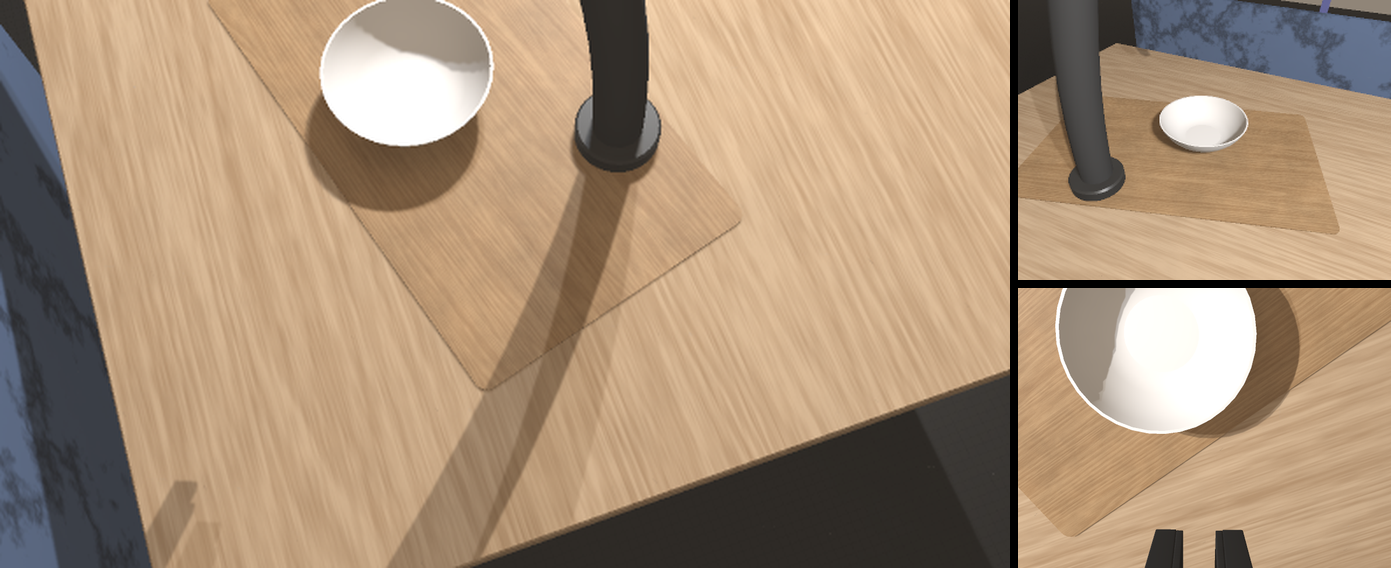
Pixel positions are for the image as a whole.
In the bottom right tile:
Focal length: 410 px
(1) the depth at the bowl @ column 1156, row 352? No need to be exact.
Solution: 16in, roughly.
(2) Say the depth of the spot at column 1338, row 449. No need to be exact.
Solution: Looks like 18in.
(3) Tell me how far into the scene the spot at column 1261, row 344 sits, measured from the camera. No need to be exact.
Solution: The camera is 16in from the spot at column 1261, row 344.
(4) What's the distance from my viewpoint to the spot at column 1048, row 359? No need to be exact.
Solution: Roughly 16in from the viewpoint.
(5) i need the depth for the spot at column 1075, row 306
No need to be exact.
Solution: Estimated at 15in.
